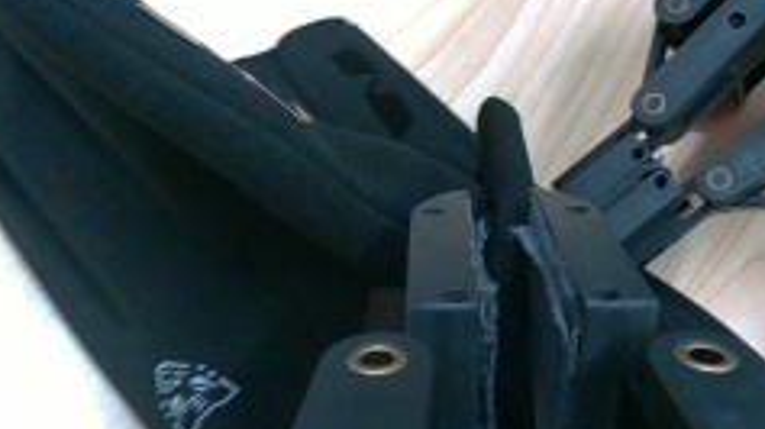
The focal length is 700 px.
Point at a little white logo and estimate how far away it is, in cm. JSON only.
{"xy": [195, 388], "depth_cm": 14.3}
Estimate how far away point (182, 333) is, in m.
0.151
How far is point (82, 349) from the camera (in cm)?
14.9
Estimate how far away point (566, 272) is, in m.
0.090
